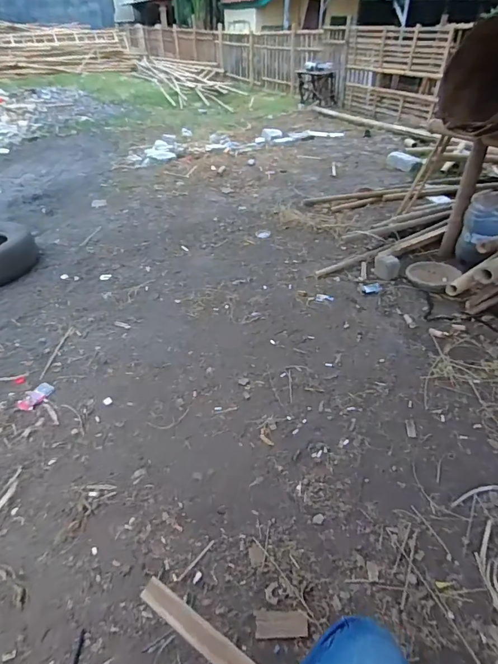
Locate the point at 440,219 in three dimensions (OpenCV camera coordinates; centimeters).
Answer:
(102.3, -59.9, 215.0)

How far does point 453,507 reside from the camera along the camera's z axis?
3.516 feet

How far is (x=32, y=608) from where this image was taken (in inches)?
37.93

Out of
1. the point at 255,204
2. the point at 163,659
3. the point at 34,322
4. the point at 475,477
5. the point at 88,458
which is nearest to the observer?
the point at 163,659

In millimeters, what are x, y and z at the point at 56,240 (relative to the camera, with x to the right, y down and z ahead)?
(-1148, -547, 2405)

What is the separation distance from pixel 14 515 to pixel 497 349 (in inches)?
66.82

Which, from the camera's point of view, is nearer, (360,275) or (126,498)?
(126,498)

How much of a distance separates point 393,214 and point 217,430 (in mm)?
1715

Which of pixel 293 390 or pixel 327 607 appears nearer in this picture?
pixel 327 607

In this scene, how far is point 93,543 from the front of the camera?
107.4 centimetres

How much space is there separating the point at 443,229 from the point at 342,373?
109.0 cm

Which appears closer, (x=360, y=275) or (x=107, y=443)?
(x=107, y=443)

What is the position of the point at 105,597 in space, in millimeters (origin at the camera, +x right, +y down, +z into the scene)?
(-348, 643, 976)

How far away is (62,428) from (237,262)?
1.181m

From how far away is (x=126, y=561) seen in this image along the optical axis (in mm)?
1034

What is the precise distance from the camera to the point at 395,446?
4.046 ft

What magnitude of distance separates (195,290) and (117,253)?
613mm

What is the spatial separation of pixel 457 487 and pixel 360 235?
1473 millimetres

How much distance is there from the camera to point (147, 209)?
2640mm

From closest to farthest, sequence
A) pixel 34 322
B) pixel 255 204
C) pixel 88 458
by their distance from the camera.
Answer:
pixel 88 458, pixel 34 322, pixel 255 204

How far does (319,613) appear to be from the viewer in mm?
914

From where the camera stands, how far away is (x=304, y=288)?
1940mm

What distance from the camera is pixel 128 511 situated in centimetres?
113.6
